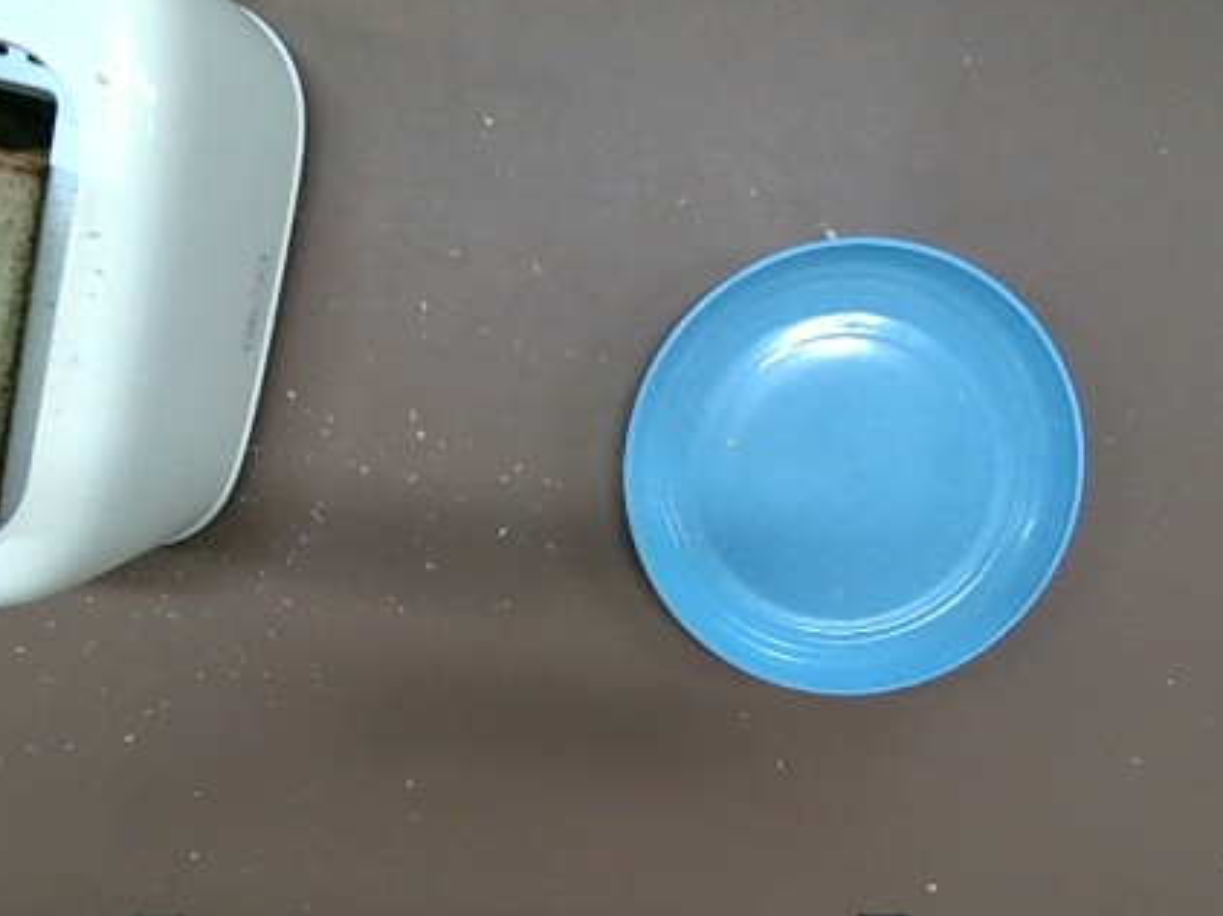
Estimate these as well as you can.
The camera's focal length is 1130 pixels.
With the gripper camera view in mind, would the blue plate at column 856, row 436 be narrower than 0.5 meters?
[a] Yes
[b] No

[a] Yes

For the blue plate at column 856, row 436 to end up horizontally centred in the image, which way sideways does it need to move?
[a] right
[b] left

[b] left

